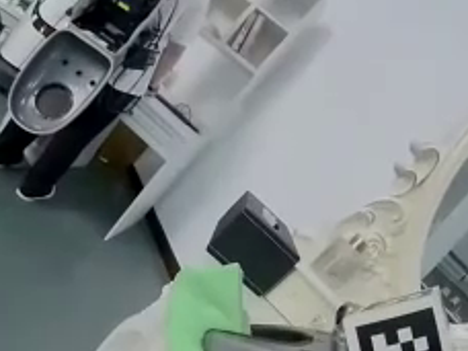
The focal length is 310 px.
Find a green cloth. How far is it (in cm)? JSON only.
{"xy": [204, 294], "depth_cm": 28.7}
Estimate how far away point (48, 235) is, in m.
1.421
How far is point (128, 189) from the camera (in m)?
2.351
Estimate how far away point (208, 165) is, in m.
2.006
